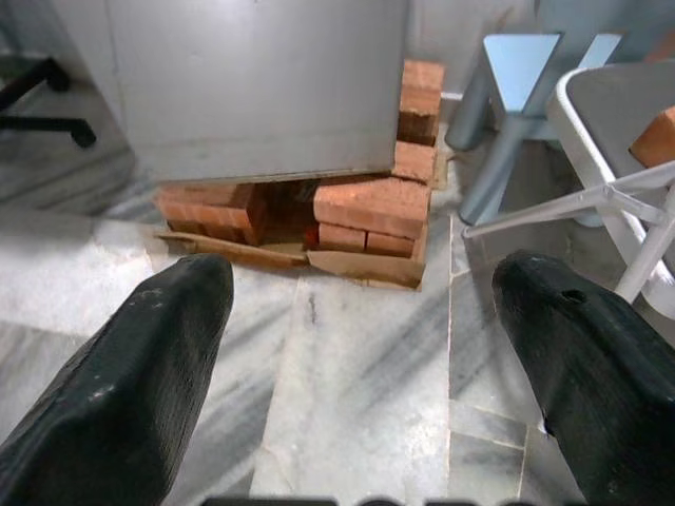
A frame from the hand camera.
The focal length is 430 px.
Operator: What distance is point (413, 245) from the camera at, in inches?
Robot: 32.5
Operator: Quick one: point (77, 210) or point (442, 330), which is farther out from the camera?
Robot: point (77, 210)
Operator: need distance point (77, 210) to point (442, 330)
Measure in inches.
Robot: 33.7
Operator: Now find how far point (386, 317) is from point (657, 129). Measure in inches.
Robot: 20.4
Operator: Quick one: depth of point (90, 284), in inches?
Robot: 34.8
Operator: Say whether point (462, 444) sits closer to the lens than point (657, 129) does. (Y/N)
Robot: N
